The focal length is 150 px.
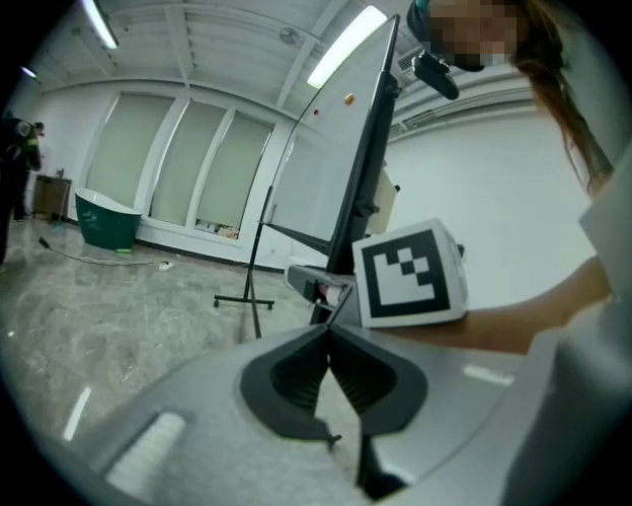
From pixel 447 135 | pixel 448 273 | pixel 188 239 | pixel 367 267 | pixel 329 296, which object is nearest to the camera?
pixel 448 273

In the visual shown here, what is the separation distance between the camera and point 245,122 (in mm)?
1955

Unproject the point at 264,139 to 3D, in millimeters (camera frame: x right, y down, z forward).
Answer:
(-873, -1893, 2148)

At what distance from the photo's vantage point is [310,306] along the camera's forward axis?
1.679 m

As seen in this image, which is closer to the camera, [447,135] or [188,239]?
[447,135]

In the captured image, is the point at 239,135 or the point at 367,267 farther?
the point at 239,135

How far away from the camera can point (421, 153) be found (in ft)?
4.340

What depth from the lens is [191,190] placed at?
6.076 ft

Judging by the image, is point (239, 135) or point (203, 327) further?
point (239, 135)

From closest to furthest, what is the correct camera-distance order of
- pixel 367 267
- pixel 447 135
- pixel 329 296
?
pixel 367 267 < pixel 329 296 < pixel 447 135

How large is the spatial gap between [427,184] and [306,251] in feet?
6.898

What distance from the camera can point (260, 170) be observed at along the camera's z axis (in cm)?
219.8

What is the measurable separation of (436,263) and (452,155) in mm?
1825

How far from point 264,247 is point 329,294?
2.421 meters

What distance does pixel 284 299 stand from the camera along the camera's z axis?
1.693 metres

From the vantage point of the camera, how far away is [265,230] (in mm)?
2378

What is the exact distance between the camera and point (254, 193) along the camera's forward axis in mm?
2224

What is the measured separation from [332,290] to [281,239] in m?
2.451

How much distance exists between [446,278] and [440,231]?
0.031m

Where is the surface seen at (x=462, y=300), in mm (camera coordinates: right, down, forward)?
(89, 30, 68)

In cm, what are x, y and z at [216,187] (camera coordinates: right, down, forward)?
(-153.2, -100.0, 200.9)

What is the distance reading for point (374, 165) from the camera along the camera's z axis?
0.543 ft

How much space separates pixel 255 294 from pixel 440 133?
2.735 m
